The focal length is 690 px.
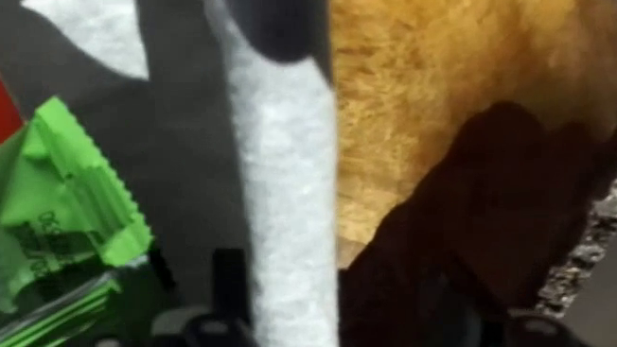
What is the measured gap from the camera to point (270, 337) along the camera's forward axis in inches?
5.85

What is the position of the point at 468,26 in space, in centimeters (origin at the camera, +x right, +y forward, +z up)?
(4.3, 20.5, 4.0)

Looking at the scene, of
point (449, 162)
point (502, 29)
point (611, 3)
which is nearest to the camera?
point (611, 3)

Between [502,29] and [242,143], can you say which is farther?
[502,29]

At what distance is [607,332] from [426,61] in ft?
0.438

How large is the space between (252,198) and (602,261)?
173 millimetres

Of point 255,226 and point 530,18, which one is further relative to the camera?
point 530,18

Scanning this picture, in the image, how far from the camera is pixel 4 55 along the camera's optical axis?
189mm

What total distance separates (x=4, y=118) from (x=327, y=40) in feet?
0.295

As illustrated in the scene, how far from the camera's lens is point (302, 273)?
5.60 inches

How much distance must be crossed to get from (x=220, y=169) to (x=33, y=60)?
0.205 ft

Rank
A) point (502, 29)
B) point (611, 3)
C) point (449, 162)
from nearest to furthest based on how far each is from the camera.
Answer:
point (611, 3), point (502, 29), point (449, 162)

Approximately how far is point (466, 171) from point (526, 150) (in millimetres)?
20

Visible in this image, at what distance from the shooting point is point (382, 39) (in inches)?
8.43

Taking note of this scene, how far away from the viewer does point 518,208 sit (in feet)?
0.690

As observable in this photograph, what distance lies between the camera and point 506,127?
211 mm

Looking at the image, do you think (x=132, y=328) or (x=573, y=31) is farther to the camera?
(x=573, y=31)

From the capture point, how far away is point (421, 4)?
20.5cm

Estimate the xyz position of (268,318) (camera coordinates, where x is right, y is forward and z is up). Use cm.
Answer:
(-0.9, 14.7, -3.1)

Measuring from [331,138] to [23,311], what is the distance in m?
0.076

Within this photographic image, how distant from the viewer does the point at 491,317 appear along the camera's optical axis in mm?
138

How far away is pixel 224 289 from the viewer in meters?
0.141

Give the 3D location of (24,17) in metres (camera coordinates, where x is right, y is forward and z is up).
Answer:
(-0.079, 0.188, 0.044)
